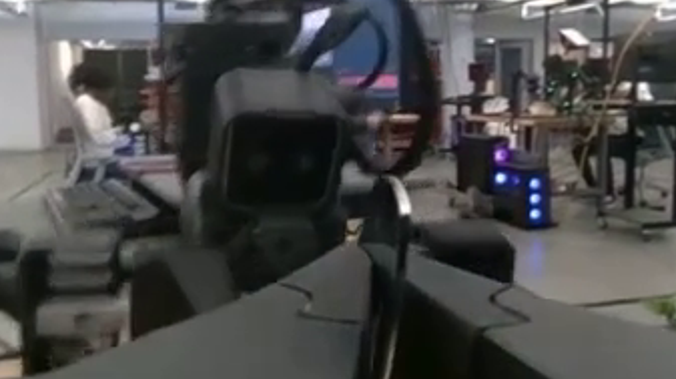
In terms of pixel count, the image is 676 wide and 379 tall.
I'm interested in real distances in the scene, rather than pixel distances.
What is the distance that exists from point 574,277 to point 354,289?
4089mm

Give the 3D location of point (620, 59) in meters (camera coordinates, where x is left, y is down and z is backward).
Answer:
(-2.201, -1.020, -5.137)

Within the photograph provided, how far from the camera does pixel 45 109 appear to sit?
4.815 meters

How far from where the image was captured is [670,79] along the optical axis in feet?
16.726

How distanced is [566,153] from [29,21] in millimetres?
4511

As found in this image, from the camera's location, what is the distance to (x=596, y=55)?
5373 mm

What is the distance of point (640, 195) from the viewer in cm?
554.9

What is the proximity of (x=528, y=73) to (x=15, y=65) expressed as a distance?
4.106 m

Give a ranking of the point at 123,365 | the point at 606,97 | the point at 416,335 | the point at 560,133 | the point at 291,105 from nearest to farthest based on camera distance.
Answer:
the point at 123,365 < the point at 416,335 < the point at 291,105 < the point at 606,97 < the point at 560,133

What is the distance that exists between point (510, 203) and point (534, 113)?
0.813 m

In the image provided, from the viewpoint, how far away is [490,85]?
5.545m

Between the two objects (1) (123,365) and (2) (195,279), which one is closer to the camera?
(1) (123,365)

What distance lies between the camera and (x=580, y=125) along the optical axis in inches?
212.42

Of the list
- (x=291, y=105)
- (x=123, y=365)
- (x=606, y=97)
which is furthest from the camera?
(x=606, y=97)

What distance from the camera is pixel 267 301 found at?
67 millimetres

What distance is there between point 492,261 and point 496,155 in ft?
17.059

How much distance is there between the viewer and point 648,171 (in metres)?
5.698

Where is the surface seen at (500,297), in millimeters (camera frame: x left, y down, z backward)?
(-17, 12, -71)

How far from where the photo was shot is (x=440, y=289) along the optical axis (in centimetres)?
7.5

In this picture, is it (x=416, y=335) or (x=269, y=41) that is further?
(x=269, y=41)

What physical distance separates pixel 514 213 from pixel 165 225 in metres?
4.496

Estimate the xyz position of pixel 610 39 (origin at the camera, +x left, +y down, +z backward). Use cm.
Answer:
(-228.4, -126.5, -551.8)

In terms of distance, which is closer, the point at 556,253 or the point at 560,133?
the point at 556,253
